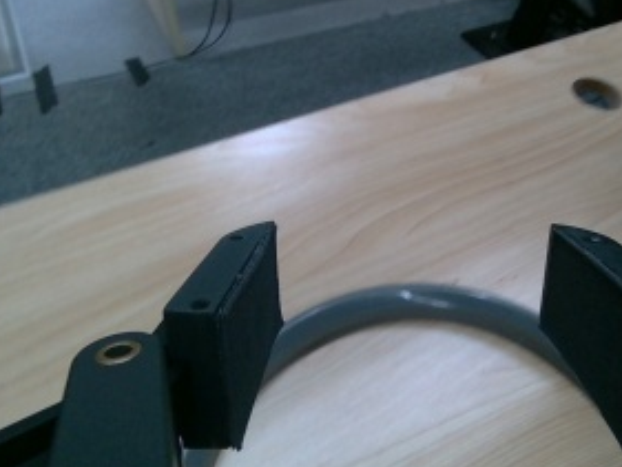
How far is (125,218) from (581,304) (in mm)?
313

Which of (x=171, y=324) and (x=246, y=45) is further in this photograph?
(x=246, y=45)

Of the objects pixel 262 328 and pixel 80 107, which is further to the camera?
pixel 80 107

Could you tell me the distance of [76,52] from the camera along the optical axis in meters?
1.614

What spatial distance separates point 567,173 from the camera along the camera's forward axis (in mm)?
361

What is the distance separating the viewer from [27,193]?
4.092ft

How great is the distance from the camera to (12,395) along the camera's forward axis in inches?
10.66

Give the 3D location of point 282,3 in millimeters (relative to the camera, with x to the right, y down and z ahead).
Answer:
(-103, -863, 1815)

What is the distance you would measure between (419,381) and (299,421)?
0.069 meters

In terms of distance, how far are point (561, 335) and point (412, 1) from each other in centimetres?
200.4

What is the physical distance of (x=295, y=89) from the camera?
149.4 centimetres

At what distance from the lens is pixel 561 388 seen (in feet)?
0.852

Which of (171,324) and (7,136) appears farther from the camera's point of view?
(7,136)

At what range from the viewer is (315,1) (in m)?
1.825

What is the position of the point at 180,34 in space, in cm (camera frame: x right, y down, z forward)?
(-40.9, -63.3, 157.6)

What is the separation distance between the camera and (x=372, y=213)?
13.37 inches

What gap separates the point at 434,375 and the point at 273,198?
0.544 feet

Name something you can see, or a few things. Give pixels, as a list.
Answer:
- ring (403, 302)
